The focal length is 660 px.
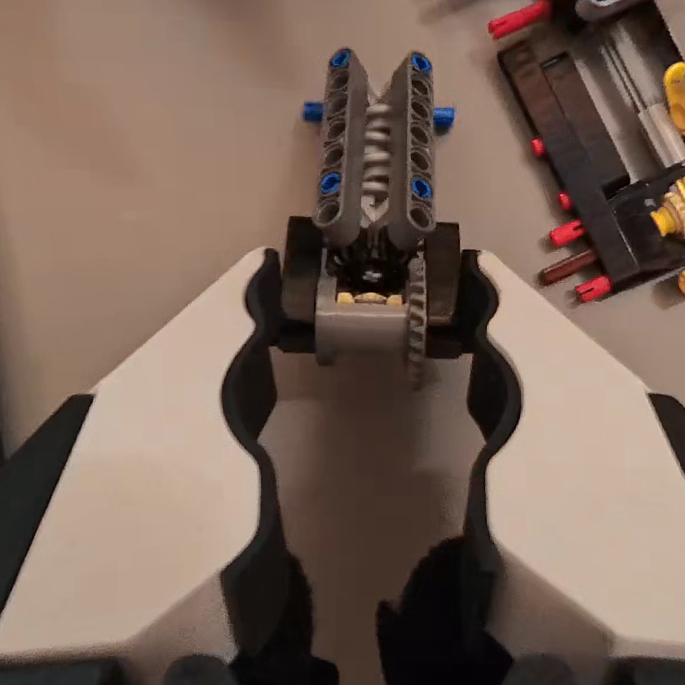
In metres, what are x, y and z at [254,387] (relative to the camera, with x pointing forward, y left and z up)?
(0.103, 0.013, -0.007)

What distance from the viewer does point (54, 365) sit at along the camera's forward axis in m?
0.19

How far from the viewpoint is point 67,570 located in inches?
2.82

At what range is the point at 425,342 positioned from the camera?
14.2 cm

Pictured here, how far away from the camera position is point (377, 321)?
133 mm

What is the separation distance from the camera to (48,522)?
7.7cm

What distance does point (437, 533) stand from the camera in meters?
0.17

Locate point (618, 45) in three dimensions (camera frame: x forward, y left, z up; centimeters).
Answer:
(16.4, -7.2, 7.7)

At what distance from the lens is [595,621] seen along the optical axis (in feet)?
0.21

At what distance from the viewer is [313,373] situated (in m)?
0.18

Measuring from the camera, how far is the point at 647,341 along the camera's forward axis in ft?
0.55

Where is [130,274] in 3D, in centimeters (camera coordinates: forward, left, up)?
(18.5, 5.8, 1.9)
